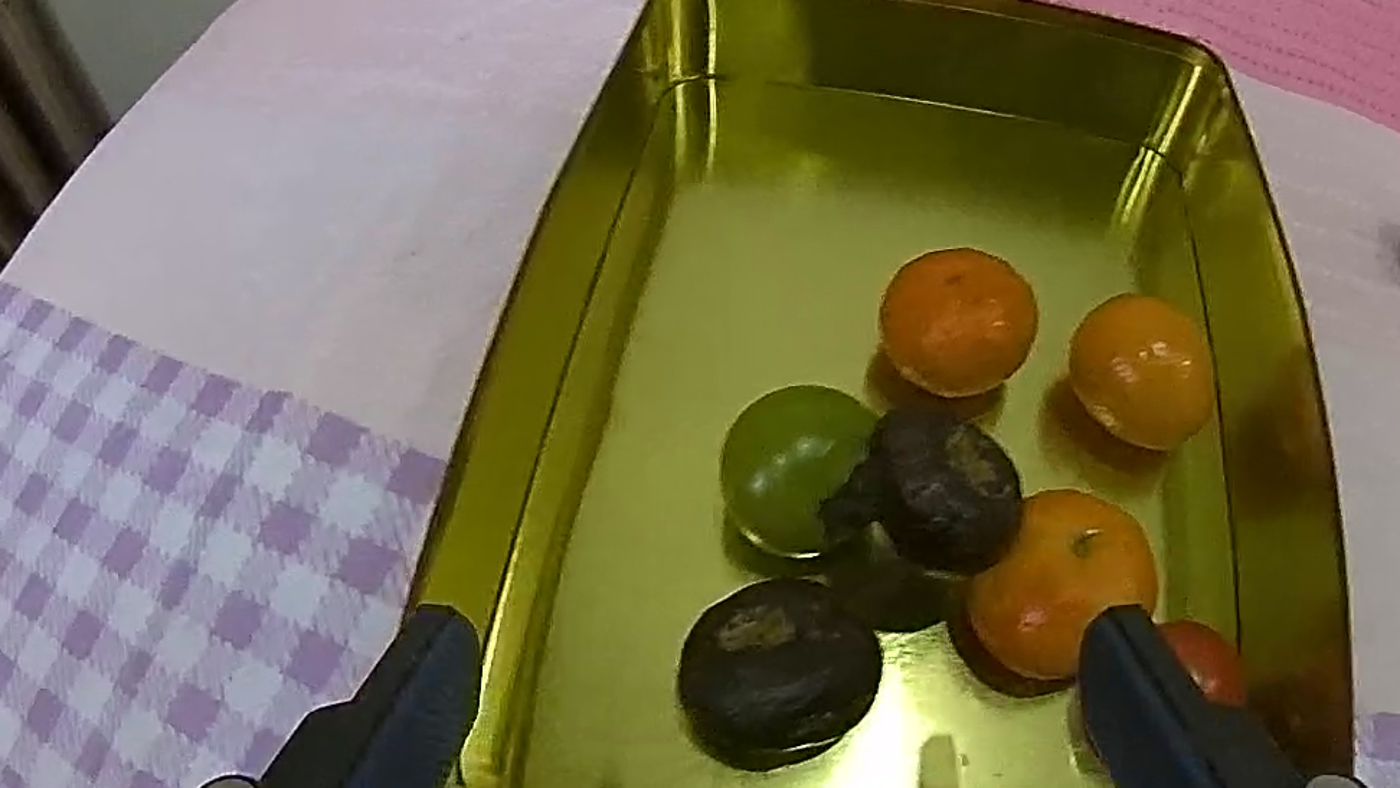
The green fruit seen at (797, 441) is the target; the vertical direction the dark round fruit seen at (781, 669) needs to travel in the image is up.
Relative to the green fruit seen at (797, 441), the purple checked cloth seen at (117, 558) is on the left in the image.
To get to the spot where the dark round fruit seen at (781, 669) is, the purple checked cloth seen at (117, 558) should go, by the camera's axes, 18.1 cm right, 0.4 cm down and 3.2 cm back.
